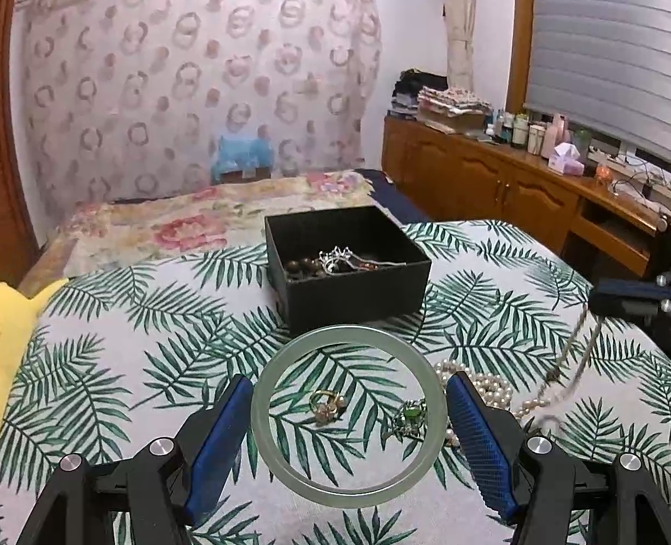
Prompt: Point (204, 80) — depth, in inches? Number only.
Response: 66.7

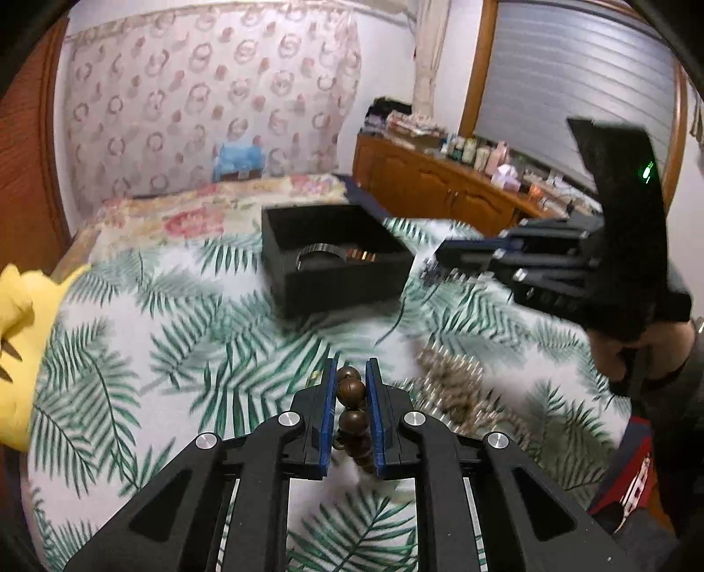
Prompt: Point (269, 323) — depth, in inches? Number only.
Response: 9.4

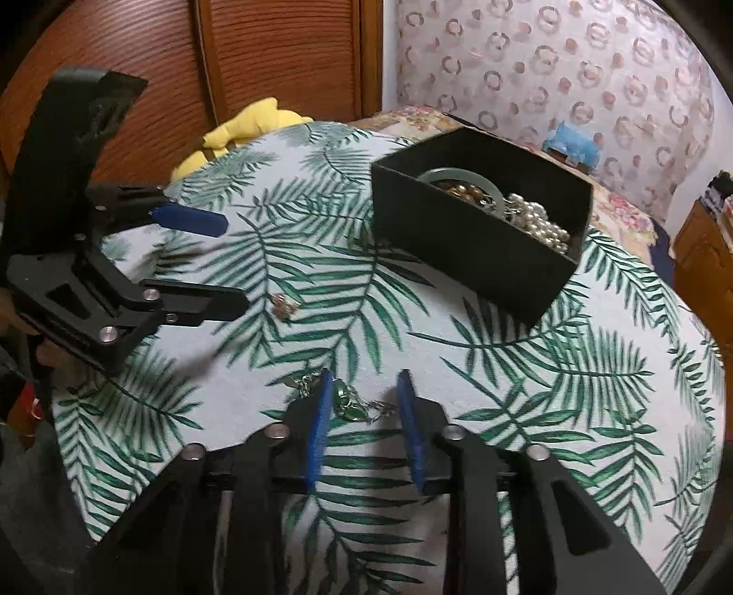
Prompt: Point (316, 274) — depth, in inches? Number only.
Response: 7.0

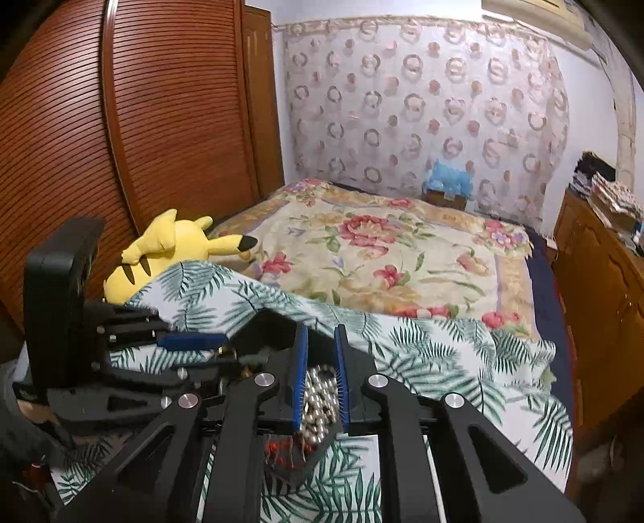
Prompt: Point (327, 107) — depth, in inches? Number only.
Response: 68.4

